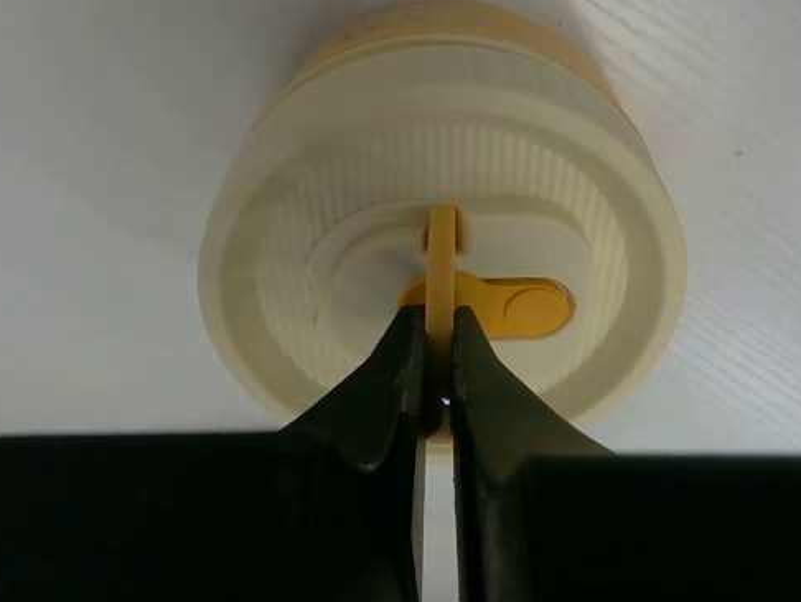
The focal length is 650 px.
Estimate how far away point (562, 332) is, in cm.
15.7
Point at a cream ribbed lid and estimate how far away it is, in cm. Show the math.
Pixel: (391, 155)
Endpoints: (209, 227), (680, 232)
Size in pixels = sqrt((680 - 209)**2 + (232 - 227)**2) = 471 px
Physical size ~ 10.4 cm
Distance from the camera = focal length * physical size / size in pixels = 650 * 10.4 / 471 = 14.4 cm
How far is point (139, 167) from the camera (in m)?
0.218
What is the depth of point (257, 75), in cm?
19.6
